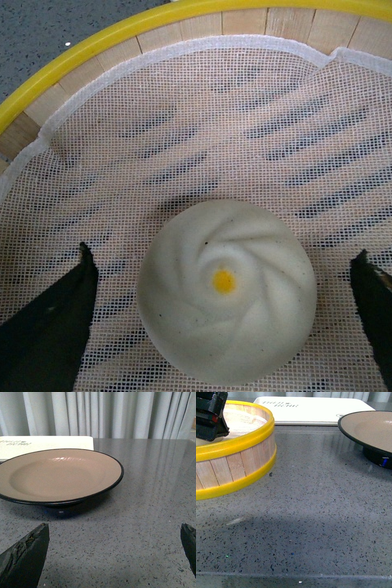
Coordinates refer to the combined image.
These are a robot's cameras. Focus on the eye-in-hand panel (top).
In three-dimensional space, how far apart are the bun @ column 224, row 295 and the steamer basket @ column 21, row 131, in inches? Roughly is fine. About 4 in apart.
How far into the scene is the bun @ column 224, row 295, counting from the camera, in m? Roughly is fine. Somewhere near 0.09 m.
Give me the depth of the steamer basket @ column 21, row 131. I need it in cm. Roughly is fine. Roughly 12 cm.
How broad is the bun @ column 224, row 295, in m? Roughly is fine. My estimate is 0.05 m.
